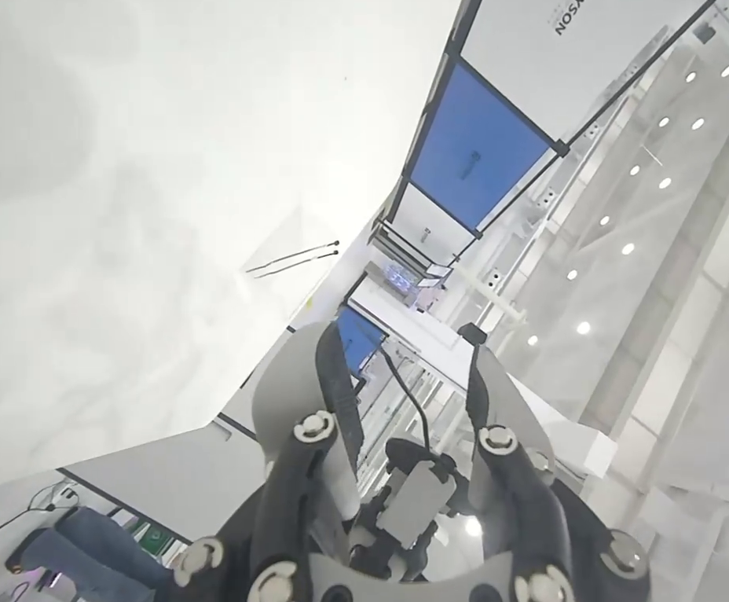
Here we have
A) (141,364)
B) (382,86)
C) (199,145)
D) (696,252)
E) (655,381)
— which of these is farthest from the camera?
(696,252)

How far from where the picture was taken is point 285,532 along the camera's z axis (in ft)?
0.21

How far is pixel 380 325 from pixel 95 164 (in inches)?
177.97

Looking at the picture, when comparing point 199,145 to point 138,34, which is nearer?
point 138,34

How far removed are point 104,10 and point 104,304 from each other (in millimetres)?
147

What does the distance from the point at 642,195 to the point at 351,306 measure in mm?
4656

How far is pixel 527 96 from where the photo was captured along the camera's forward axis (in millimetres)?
2215

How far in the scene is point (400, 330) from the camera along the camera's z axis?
15.200 ft

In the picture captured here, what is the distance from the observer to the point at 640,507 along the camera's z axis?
328.4cm

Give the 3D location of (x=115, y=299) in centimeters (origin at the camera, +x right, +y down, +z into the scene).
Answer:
(-14.7, 0.2, 23.5)

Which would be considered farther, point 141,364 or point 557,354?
point 557,354

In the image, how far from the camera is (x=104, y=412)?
11.88 inches

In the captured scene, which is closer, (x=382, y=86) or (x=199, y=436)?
(x=382, y=86)

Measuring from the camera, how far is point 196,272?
11.82 inches

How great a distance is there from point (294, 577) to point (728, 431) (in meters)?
4.68

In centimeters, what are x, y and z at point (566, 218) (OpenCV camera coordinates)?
(336.2, -137.3, 569.3)

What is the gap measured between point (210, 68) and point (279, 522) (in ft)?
0.67

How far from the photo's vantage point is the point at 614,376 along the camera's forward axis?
4009 millimetres

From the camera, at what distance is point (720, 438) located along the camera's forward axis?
2866mm

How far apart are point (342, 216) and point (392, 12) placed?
28.5cm

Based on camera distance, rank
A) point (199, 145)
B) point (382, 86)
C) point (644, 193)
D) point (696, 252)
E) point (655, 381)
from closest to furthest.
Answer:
point (199, 145)
point (382, 86)
point (655, 381)
point (696, 252)
point (644, 193)

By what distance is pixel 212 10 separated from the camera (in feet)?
0.57

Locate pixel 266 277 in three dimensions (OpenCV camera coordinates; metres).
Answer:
(-0.113, -0.024, 0.446)
